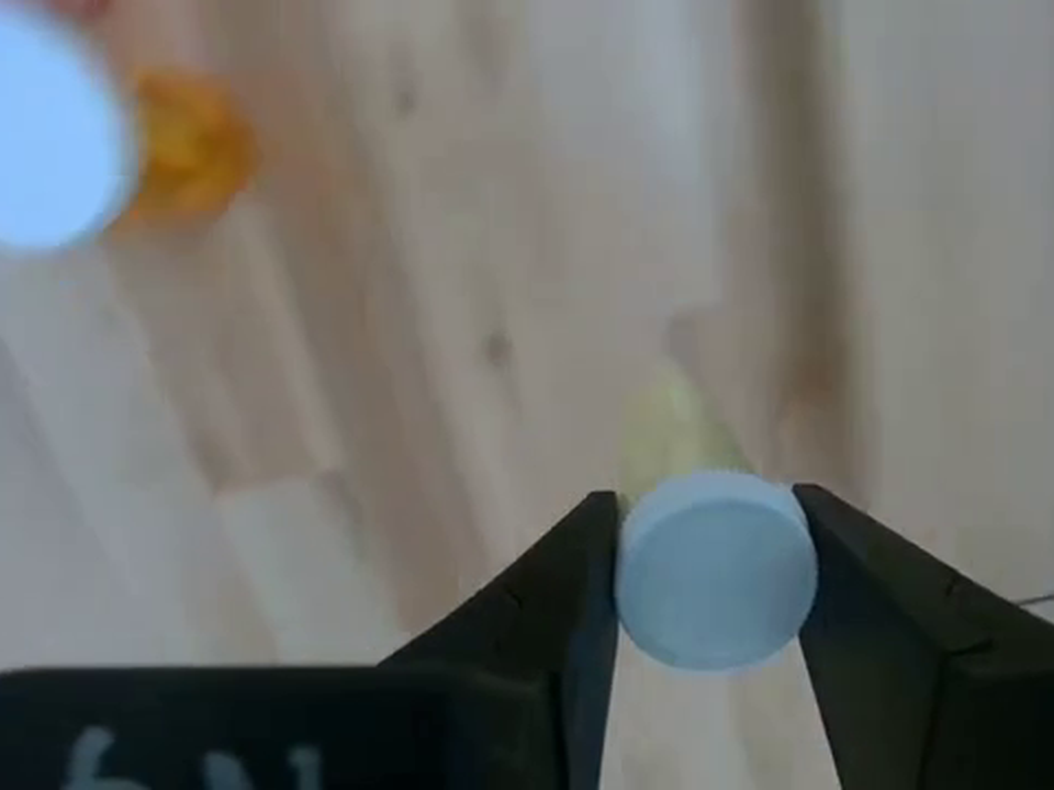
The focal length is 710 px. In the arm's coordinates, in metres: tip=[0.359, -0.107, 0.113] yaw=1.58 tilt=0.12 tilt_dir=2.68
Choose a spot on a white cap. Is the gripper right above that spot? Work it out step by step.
White cap: at (716, 560)
Spot straight below the gripper: (696, 518)
Gap right in the picture ≈ -0.001 m
Gap up in the picture ≈ 0.005 m, after correcting for the viewing angle (in raw pixels, the point is below the landing spot)
Picture right, in the arm's axes = (cos(yaw), sin(yaw)) = (cos(1.58), sin(1.58)) = (-0.009, 1.000)
Picture up, in the arm's axes = (-sin(yaw), cos(yaw)) = (-1.000, -0.009)
Move = gap right × picture right + gap up × picture up = -0.001 × (-0.009, 1.000) + 0.005 × (-1.000, -0.009) = (-0.005, -0.001) m
Target = tip + move = (0.359, -0.107) + (-0.005, -0.001) = (0.354, -0.108) m
Length of the move = √((-0.005)² + (-0.001)²) = 0.005 m
Lined up (within 0.02 m)? 0.005 < 0.02, so yes
